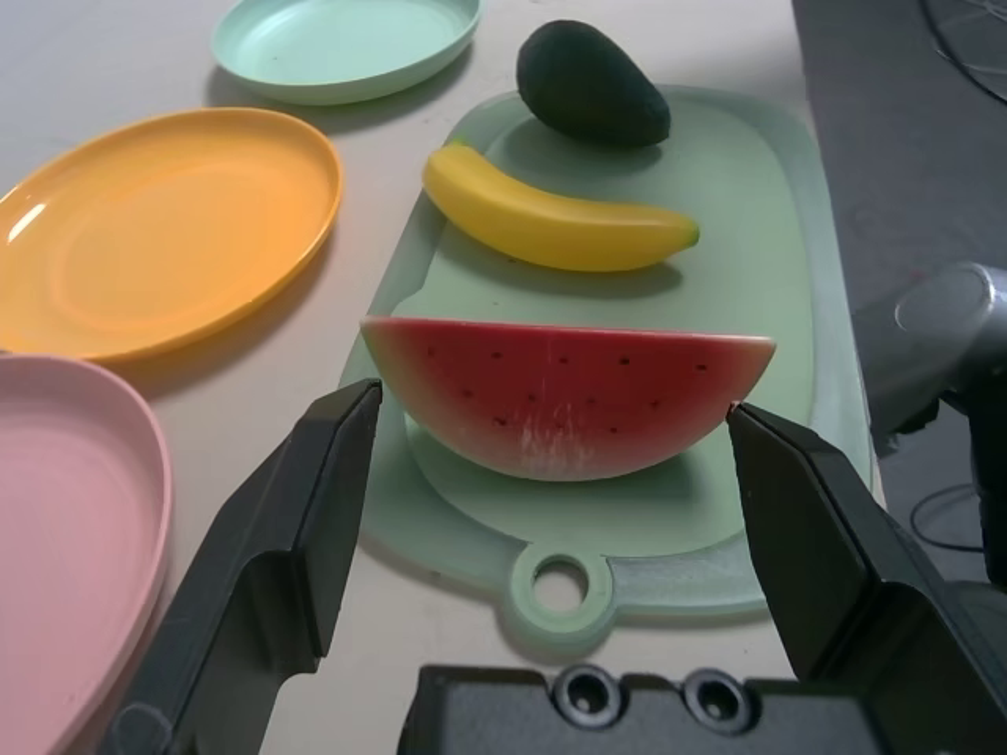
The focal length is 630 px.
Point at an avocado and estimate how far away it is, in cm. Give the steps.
Location: (582, 85)
Endpoints: (532, 36), (641, 145)
Size in the image = √((641 - 532)² + (145 - 36)²) = 154 px
Actual size ≈ 7.6 cm
Depth = focal length · actual size / size in the image = 630 · 7.6 / 154 = 31.1 cm
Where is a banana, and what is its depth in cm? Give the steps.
Location: (546, 228)
Endpoints: (424, 181), (667, 257)
Size in the image = √((667 - 424)² + (257 - 181)²) = 255 px
Actual size ≈ 11.8 cm
Depth = focal length · actual size / size in the image = 630 · 11.8 / 255 = 29.2 cm
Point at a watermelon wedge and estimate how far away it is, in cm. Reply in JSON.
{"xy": [537, 401], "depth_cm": 18.7}
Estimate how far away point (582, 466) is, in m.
0.20
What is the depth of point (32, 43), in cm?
51.6
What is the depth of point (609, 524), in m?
0.20
